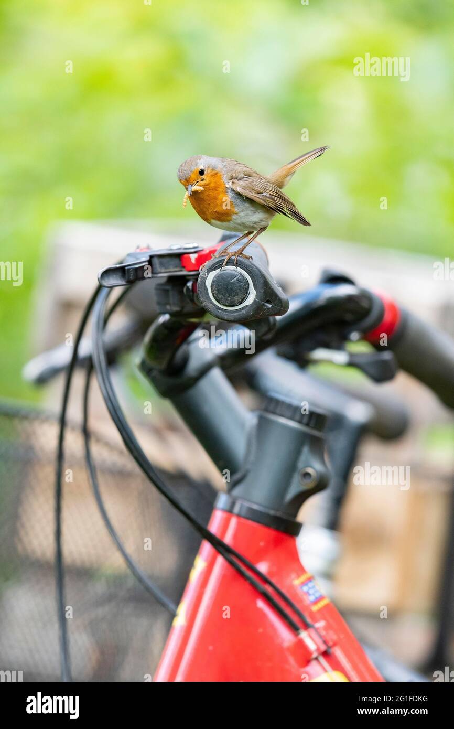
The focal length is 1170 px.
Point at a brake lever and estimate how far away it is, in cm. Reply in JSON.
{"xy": [150, 265], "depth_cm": 75.2}
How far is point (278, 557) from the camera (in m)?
0.878
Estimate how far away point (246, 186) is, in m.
0.736
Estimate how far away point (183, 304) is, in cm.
77.8
